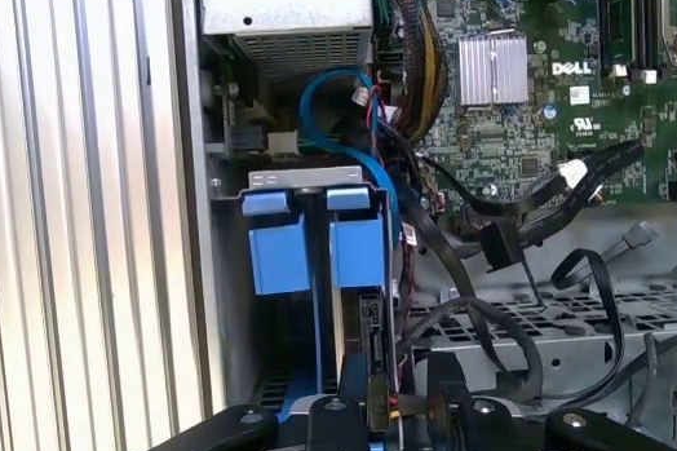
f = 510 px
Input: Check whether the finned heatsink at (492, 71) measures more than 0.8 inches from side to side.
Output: Yes.
